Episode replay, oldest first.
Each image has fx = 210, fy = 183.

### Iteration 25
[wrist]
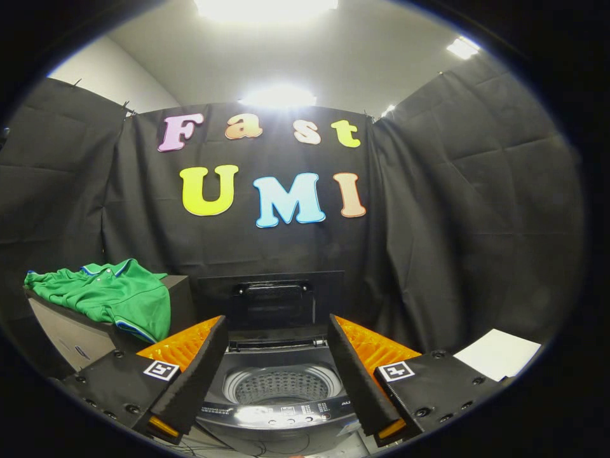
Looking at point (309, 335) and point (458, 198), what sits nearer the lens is point (309, 335).
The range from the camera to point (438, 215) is 33.3 inches.
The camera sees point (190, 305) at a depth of 16.3 inches.

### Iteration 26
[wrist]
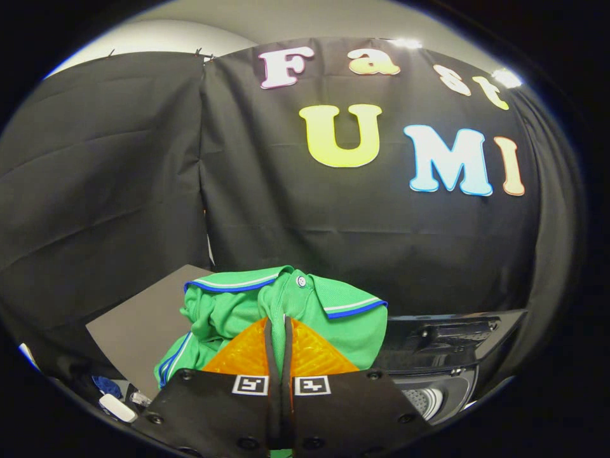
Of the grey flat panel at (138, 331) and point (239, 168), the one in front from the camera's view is the grey flat panel at (138, 331).
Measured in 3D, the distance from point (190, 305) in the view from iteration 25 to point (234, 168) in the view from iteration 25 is 35.0 inches.
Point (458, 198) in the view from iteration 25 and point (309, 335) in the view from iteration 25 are 33.9 inches apart.

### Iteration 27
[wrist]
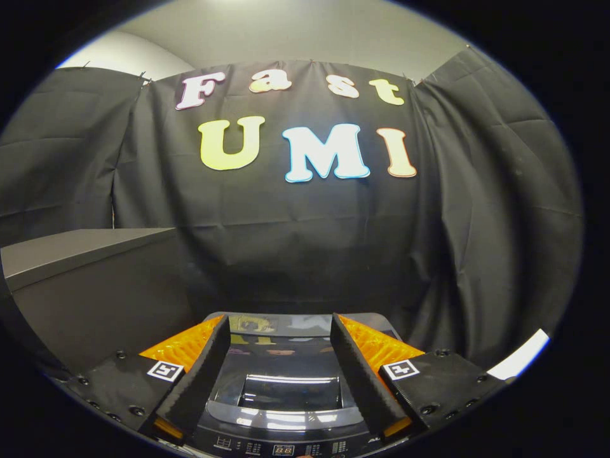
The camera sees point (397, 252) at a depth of 34.6 inches.
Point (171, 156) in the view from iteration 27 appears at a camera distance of 31.6 inches.
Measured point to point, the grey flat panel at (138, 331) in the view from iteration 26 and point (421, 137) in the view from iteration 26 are 40.4 inches apart.
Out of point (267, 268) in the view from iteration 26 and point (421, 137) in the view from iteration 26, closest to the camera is point (421, 137) in the view from iteration 26.
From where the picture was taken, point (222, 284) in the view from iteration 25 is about 17.0 inches away.
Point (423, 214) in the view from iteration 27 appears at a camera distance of 34.0 inches.
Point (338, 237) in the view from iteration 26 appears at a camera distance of 33.5 inches.
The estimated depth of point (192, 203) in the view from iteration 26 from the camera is 32.3 inches.
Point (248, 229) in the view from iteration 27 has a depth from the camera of 33.5 inches.
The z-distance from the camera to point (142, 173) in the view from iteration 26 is 23.5 inches.
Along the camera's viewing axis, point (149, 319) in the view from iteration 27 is 8.3 inches out.
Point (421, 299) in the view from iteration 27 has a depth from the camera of 34.2 inches.
